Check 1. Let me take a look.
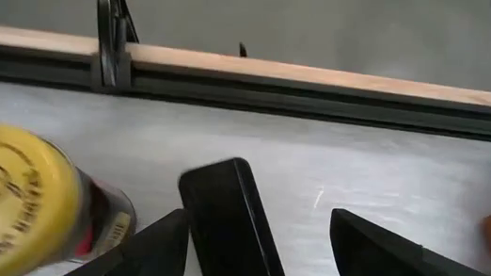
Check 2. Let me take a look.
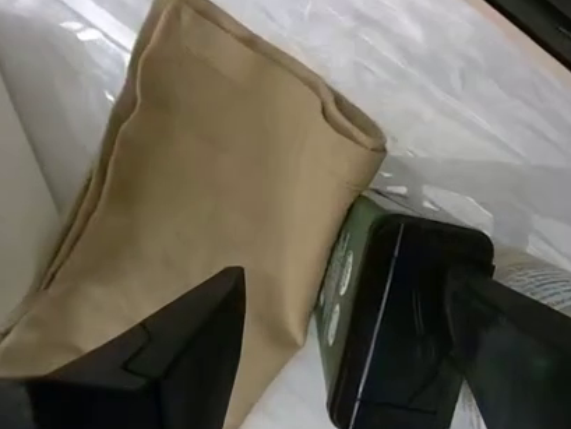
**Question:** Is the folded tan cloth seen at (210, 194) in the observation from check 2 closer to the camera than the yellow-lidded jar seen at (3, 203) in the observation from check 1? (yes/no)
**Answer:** No.

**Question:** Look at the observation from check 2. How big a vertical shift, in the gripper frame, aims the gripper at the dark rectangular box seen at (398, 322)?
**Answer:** 1.1 cm down.

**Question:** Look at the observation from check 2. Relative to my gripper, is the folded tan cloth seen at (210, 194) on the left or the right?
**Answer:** Left.

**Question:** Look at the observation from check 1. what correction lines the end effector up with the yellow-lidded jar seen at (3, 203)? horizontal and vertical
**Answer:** 7.9 cm left / 1.6 cm up.

